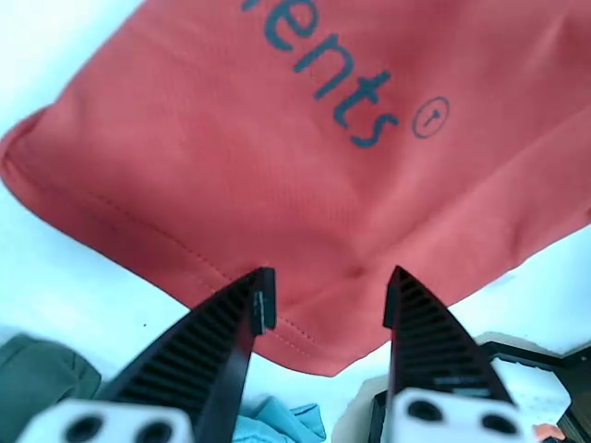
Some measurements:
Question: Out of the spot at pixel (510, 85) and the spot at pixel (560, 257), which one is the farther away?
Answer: The spot at pixel (560, 257).

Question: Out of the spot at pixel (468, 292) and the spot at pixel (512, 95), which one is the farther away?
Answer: The spot at pixel (468, 292).

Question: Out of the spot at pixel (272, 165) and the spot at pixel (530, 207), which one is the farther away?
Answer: The spot at pixel (530, 207).

